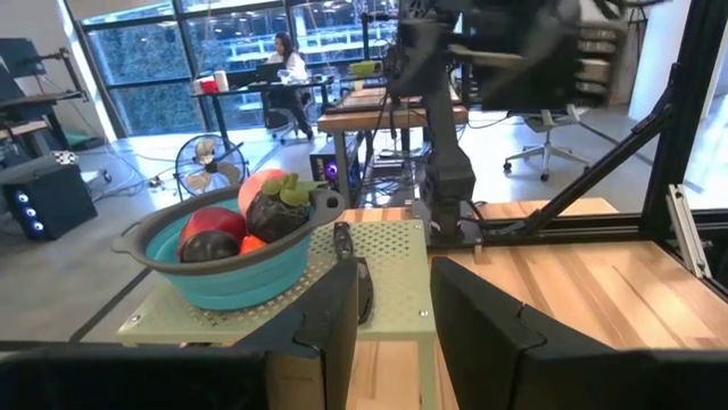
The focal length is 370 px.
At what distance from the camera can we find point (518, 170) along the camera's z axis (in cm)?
312.9

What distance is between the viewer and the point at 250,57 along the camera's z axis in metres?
4.244

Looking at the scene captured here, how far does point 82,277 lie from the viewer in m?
2.336

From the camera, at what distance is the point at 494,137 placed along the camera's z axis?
398.1cm

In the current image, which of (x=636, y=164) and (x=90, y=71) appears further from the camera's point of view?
(x=90, y=71)

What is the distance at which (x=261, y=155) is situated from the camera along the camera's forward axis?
407.0 cm

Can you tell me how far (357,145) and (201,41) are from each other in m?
2.851

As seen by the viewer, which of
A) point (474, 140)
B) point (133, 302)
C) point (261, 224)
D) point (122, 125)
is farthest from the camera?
point (122, 125)

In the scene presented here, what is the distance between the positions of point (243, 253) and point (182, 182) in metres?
3.069

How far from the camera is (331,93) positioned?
13.101 feet

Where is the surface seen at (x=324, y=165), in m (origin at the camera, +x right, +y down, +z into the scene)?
(-0.284, -0.294, 2.519)

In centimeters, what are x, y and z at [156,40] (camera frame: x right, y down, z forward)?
(-245.5, -196.7, 426.7)

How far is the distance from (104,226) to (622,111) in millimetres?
5465

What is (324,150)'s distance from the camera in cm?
254.2

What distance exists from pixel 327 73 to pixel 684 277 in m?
4.021

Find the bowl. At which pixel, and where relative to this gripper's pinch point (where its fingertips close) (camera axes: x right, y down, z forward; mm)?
(228, 273), offset (-132, 38, 216)

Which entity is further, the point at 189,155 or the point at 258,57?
the point at 258,57

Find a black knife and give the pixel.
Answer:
(365,298)

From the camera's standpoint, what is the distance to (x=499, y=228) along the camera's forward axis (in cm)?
70.5
